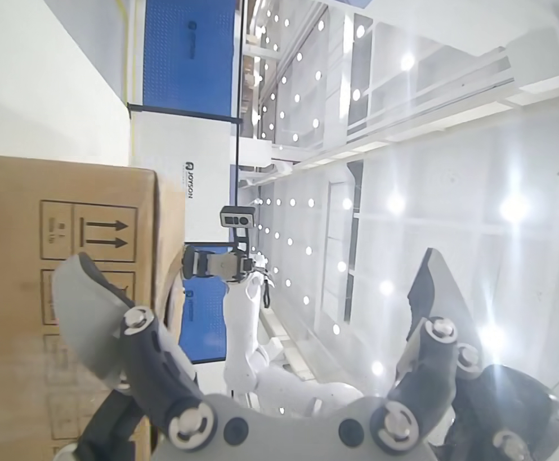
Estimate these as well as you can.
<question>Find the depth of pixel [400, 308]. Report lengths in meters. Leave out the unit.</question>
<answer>4.47</answer>
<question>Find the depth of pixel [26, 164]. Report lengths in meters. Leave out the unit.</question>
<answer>0.14</answer>
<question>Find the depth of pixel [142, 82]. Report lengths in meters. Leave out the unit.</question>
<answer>2.76</answer>
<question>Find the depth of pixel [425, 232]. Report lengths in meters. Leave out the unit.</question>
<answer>4.23</answer>
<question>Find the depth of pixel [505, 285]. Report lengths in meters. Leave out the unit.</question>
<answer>3.46</answer>
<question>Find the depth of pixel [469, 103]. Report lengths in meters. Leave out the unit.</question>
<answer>3.67</answer>
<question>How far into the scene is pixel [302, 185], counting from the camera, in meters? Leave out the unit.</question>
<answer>6.78</answer>
